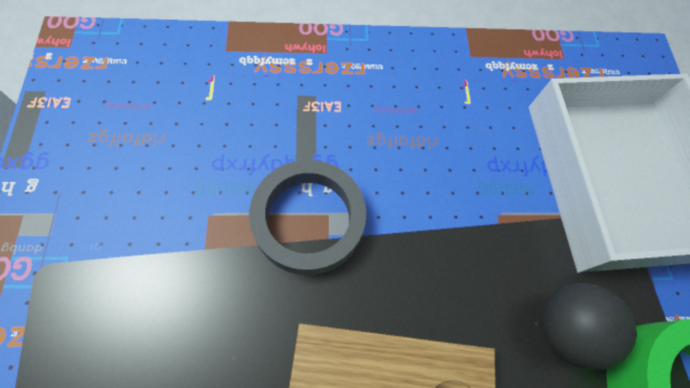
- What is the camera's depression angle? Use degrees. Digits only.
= 68
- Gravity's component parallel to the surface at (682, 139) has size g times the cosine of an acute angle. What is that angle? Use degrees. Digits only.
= 0
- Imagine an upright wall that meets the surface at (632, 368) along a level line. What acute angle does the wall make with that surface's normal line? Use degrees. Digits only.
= 90
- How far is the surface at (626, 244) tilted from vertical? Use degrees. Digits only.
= 90
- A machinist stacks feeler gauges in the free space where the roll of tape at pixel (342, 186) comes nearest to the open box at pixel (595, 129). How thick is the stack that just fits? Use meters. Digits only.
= 0.194
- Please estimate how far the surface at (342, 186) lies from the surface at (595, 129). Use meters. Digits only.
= 0.283
